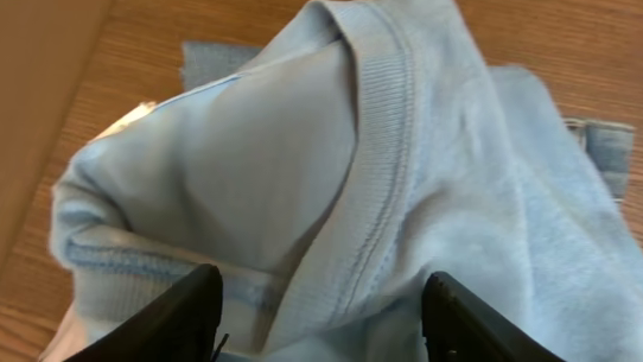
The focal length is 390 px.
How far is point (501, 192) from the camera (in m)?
0.103
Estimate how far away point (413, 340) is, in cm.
9.7
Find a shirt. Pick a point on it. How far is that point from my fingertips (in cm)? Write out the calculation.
Where the fingertips would meet: at (321, 285), depth: about 9.5 cm
Shirt: at (443, 138), depth: about 11.1 cm
Forward = object depth - fingertip depth = 11.1 - 9.5 = 1.6 cm
Right of the fingertips: about 3.5 cm
Down from the fingertips: about -3.7 cm
Distance = sqrt(forward^2 + right^2 + down^2) = sqrt(1.6^2 + 3.5^2 + (-3.7)^2) = 5.3 cm
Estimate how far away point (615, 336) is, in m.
0.090
